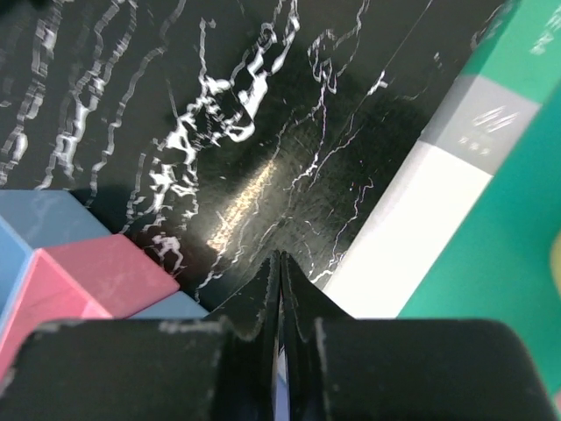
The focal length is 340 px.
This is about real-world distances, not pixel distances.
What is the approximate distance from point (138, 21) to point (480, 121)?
25.4cm

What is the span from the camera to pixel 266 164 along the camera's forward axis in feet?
0.803

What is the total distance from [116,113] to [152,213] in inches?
3.46

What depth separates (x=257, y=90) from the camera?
0.241m

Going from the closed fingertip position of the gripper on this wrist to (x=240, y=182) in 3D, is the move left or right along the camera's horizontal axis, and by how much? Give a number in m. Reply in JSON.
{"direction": "left", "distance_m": 0.030}

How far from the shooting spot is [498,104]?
182 mm

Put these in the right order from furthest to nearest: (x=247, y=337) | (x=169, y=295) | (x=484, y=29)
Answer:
(x=169, y=295) → (x=484, y=29) → (x=247, y=337)

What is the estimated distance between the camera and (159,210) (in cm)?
27.8

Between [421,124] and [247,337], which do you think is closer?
[247,337]

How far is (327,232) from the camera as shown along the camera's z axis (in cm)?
23.7

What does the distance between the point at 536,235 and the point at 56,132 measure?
0.374m

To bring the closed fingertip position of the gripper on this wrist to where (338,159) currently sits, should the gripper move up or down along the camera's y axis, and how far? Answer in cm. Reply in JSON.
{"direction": "up", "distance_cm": 5.6}

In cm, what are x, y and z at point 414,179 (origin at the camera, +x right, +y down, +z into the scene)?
(7.7, -2.0, 20.1)

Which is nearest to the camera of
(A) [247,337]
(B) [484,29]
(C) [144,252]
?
(A) [247,337]

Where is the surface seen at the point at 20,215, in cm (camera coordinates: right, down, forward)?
(-19.0, 0.1, 24.5)

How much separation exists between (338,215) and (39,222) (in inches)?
8.58

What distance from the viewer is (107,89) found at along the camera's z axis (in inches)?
11.05

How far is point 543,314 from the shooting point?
19.8cm

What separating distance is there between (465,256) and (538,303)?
0.048 m

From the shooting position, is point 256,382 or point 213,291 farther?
point 213,291

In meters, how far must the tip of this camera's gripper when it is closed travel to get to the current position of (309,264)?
0.097

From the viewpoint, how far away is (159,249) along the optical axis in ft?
0.928

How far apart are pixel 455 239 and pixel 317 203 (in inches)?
3.48

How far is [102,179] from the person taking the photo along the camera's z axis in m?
0.293

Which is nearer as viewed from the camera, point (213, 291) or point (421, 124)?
point (421, 124)

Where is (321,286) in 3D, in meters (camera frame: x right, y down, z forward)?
(0.026, 0.051, 0.242)

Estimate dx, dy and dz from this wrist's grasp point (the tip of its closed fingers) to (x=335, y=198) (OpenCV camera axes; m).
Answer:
(0.036, -0.030, 0.083)
